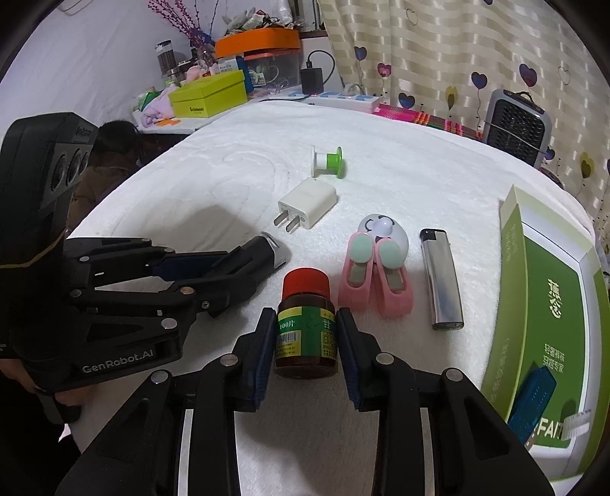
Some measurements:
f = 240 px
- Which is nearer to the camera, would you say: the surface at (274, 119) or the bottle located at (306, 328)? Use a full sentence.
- Of the surface at (274, 119) and the bottle located at (306, 328), the shallower in depth is the bottle located at (306, 328).
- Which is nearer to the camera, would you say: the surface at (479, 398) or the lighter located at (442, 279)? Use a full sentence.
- Of the surface at (479, 398) and the lighter located at (442, 279), the shallower in depth is the surface at (479, 398).
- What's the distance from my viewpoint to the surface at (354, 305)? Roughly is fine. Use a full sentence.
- In camera coordinates, the surface at (354, 305) has a depth of 13 centimeters.
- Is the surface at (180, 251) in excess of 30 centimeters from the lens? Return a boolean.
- False
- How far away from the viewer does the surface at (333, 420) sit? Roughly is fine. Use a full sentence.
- The surface at (333, 420) appears at a camera distance of 10 centimeters.
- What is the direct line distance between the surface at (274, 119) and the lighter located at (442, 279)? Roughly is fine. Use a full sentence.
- Between the surface at (274, 119) and the lighter located at (442, 279), the distance is 37 centimeters.
